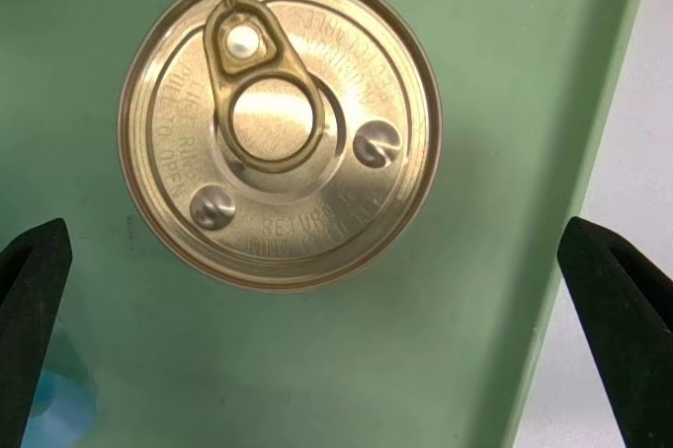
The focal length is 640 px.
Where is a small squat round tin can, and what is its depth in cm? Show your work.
Location: (280, 103)
Endpoints: (119, 128), (440, 128)
Size in pixels = 440 - 119 = 321 px
Actual size ≈ 6.7 cm
Depth = focal length × actual size / size in pixels = 640 × 6.7 / 321 = 13.4 cm
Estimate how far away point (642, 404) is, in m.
0.090
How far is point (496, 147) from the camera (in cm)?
16.5
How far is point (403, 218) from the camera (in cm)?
13.5
